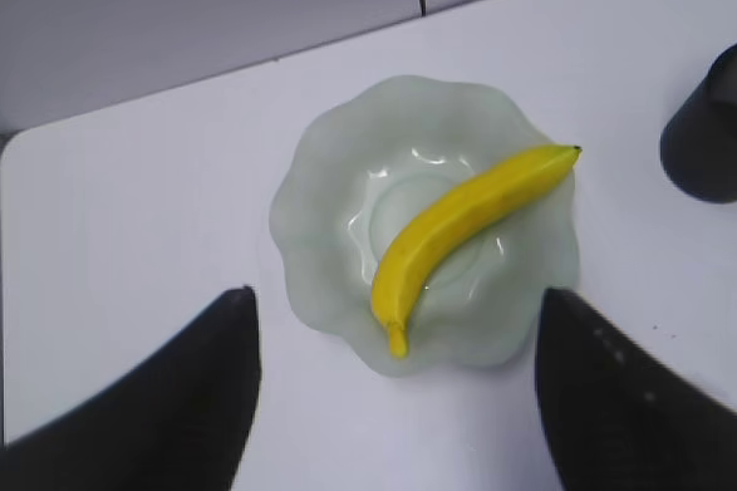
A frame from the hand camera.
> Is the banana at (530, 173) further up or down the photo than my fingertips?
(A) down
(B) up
B
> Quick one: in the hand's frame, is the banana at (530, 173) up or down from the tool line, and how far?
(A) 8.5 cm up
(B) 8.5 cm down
B
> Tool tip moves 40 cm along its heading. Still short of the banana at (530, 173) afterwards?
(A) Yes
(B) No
B
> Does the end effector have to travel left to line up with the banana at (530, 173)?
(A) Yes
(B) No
B
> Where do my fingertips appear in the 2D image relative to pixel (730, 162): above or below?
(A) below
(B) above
A
